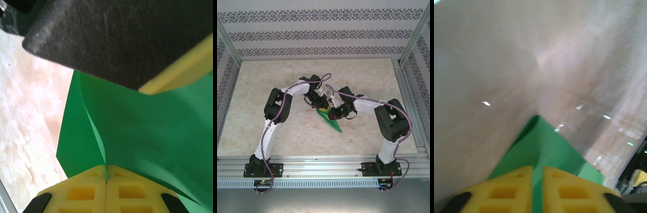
Input: In the wrist camera image, what side-to-side and up-down translation aligns the tool tip with the paper located at 543,144?
Output: 0.3cm to the right, 1.6cm up
Input: Quick one: depth of the paper located at 543,144?
Output: about 9.1cm
